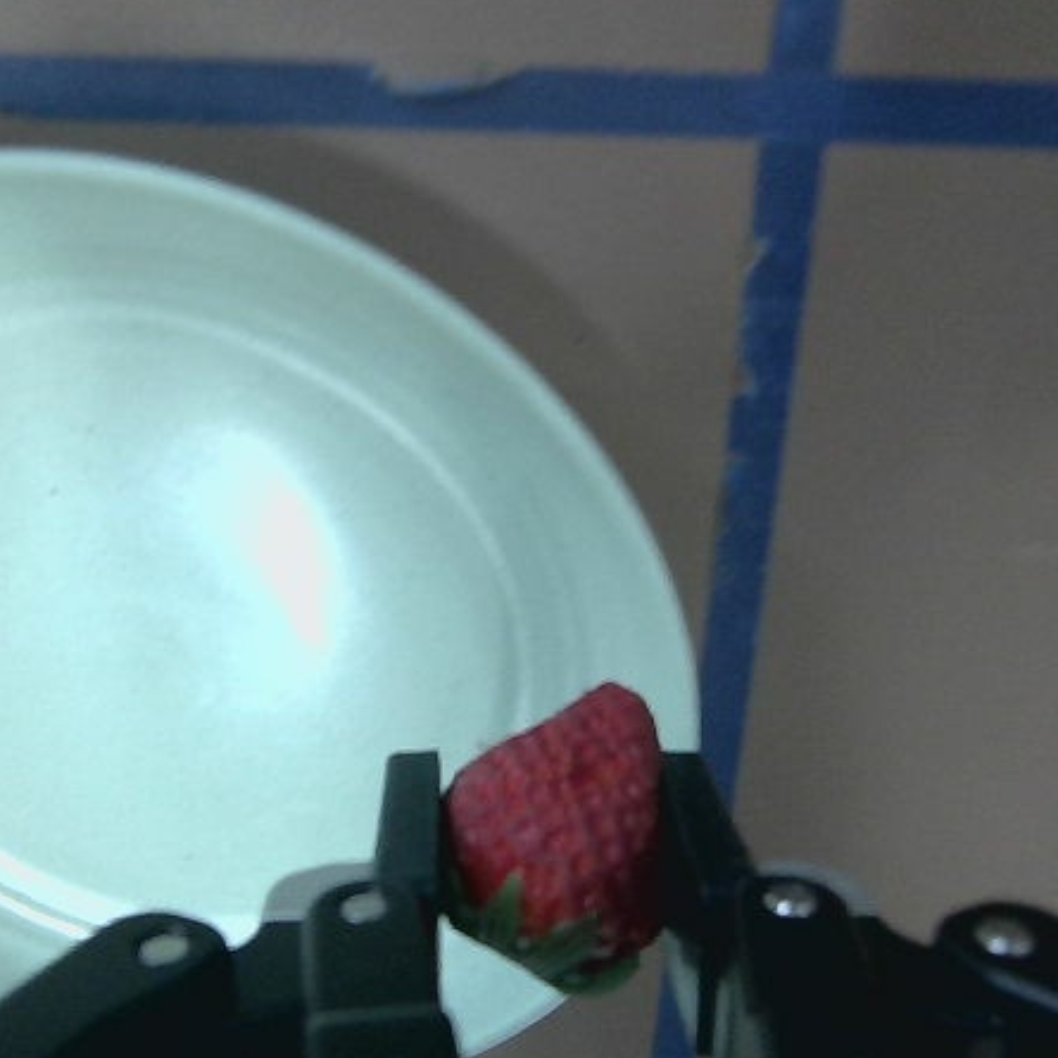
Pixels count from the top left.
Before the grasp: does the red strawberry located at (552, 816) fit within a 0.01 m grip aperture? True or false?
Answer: false
